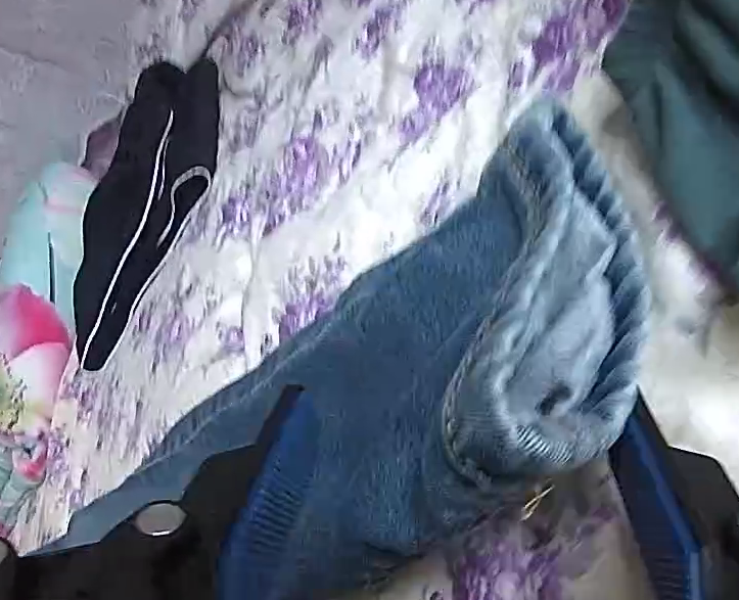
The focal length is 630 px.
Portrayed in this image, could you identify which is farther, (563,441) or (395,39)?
(395,39)

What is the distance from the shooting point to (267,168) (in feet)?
1.212

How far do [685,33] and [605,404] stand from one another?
0.086m

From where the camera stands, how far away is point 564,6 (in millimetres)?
191

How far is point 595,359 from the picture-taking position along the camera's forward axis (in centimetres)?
10.8

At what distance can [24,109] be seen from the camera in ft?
2.525

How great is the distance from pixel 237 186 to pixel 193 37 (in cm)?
26.0

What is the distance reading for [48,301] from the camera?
70.0 cm

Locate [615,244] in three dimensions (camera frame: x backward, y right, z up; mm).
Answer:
(-117, 48, 11)

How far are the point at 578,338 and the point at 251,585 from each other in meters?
0.069

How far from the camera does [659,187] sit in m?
0.133

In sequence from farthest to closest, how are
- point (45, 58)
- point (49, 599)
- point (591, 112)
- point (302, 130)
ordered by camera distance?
point (45, 58), point (302, 130), point (591, 112), point (49, 599)

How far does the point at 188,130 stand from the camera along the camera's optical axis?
0.505m

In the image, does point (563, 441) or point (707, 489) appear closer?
point (707, 489)

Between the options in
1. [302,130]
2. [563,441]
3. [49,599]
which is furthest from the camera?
[302,130]

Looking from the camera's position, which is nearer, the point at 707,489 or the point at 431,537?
the point at 707,489

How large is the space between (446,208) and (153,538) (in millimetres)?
155

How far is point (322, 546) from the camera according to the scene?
159 millimetres

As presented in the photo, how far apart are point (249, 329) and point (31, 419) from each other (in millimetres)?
455

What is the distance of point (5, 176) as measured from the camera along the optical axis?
2.745 ft

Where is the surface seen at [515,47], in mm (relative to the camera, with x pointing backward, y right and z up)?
(-208, 51, 90)

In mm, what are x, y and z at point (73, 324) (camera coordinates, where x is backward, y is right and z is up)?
(-716, -365, -36)

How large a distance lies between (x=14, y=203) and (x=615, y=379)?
99.2cm
